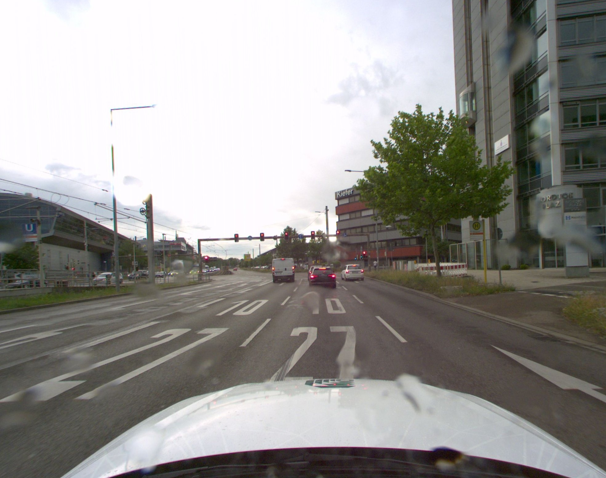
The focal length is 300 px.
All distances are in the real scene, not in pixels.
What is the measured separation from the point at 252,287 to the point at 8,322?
1244cm

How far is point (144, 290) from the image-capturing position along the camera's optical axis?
2007 centimetres

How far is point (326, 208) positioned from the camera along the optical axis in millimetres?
53973

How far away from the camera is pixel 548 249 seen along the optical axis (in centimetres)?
2505

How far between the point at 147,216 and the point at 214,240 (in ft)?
49.0

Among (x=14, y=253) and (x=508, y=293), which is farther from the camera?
(x=14, y=253)

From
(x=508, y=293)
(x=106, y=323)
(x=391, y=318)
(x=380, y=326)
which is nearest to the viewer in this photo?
(x=380, y=326)

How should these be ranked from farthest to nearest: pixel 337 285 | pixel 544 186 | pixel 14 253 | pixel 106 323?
pixel 14 253
pixel 544 186
pixel 337 285
pixel 106 323

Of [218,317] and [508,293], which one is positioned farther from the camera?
[508,293]

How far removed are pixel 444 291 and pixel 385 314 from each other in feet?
17.8

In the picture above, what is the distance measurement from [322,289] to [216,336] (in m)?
11.6

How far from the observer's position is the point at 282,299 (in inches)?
520

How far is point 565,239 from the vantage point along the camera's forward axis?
51.9ft

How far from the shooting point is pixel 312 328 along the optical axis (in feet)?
23.1

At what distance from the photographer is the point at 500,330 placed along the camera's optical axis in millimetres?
6227

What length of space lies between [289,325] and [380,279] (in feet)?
57.6

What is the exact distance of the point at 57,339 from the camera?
264 inches

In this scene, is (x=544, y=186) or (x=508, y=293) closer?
(x=508, y=293)

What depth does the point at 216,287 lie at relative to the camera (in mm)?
22669

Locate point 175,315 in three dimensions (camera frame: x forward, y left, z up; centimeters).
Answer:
(965, 402, -243)

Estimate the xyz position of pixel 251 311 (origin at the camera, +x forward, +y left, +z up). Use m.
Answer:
(9.97, 1.70, -2.43)

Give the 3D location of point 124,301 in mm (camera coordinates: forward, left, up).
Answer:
(14694, 8416, -2973)

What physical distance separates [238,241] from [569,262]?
32.9 metres
